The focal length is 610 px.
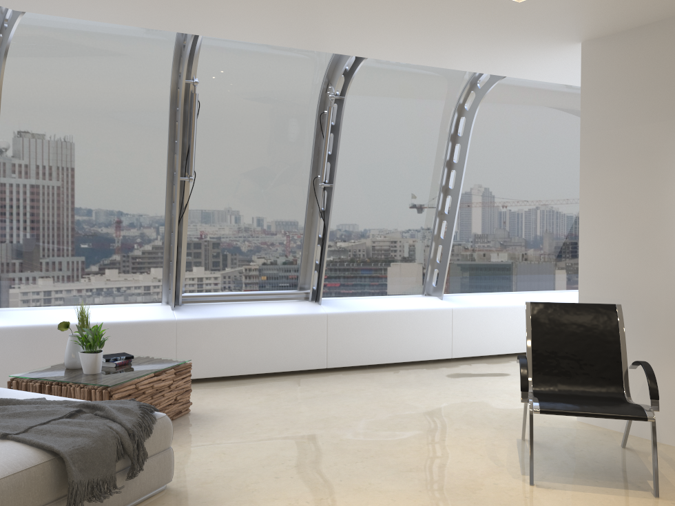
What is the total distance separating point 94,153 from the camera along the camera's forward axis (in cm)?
554

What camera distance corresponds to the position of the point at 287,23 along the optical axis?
4275 mm

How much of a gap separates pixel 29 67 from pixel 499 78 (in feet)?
14.3

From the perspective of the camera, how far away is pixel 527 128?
7.25 m

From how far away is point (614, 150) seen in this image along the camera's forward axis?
4474 mm

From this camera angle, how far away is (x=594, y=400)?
3811mm

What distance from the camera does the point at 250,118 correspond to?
5.98 m

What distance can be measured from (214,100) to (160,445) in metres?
3.55

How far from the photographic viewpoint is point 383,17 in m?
4.17

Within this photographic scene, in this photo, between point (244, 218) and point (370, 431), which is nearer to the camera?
point (370, 431)

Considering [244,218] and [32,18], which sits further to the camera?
[244,218]

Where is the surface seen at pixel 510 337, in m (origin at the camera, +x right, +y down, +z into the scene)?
(2.06, 1.01, 7.29)

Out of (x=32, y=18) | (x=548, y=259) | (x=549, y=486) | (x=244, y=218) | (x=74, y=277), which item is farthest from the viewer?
(x=548, y=259)

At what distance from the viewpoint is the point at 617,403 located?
11.7 feet

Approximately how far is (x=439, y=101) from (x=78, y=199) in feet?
12.5

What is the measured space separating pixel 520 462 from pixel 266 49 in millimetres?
4067

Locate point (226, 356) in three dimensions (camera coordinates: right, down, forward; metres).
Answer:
(-1.08, 1.02, 5.96)

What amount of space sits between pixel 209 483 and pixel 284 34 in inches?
123

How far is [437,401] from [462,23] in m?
3.05

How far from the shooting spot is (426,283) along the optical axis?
7.35 metres

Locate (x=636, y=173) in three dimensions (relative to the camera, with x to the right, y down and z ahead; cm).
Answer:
(212, -56, 434)

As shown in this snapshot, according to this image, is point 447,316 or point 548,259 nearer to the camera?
point 447,316

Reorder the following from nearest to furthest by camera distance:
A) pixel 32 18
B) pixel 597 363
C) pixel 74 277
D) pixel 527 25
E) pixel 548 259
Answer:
pixel 597 363, pixel 527 25, pixel 32 18, pixel 74 277, pixel 548 259
